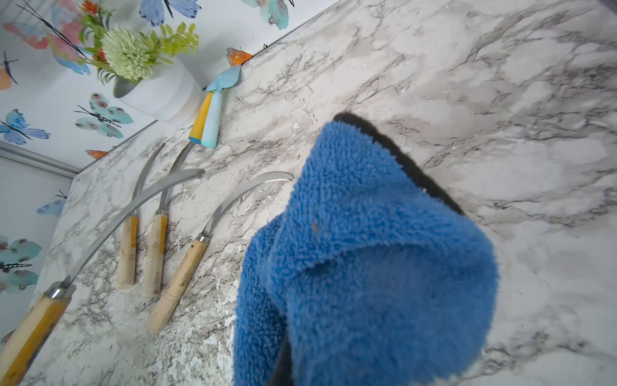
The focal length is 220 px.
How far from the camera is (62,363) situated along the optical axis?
0.389m

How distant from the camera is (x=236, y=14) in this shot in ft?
1.354

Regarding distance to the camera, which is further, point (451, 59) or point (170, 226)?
point (170, 226)

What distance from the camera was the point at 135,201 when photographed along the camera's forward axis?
0.455m

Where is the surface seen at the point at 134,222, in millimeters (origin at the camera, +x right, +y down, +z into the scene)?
(-342, 56, 419)

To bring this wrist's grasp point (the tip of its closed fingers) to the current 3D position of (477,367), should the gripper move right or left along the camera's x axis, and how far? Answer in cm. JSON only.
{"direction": "right", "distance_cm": 13.0}

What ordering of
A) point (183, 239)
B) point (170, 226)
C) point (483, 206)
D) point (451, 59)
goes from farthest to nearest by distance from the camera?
1. point (170, 226)
2. point (183, 239)
3. point (451, 59)
4. point (483, 206)

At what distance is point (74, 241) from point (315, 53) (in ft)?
2.241

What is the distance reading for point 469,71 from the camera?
0.246 m

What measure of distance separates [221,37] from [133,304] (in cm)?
49.2

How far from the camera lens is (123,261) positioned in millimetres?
374

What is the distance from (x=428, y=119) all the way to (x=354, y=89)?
0.111 metres

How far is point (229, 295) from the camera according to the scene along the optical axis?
0.285m

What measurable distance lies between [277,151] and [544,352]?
0.329 m

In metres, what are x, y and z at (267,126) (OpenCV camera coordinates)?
(-0.071, -0.101, 0.360)

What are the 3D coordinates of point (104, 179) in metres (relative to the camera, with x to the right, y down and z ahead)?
(-0.536, -0.029, 0.561)

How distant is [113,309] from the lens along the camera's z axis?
0.378 metres

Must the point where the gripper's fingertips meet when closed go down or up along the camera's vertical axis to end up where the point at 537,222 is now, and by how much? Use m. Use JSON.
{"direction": "up", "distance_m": 0.027}

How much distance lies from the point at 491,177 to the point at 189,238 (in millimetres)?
408

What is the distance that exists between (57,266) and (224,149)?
1.713 ft

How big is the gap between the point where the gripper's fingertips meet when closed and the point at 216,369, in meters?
0.248

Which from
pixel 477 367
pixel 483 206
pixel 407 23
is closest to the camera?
pixel 477 367

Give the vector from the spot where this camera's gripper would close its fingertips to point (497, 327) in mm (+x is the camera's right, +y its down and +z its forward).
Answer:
(148, 50, 75)

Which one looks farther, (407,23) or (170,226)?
(170,226)

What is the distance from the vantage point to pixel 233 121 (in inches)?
15.97

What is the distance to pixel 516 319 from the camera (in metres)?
0.167

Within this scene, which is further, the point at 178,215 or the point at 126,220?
the point at 126,220
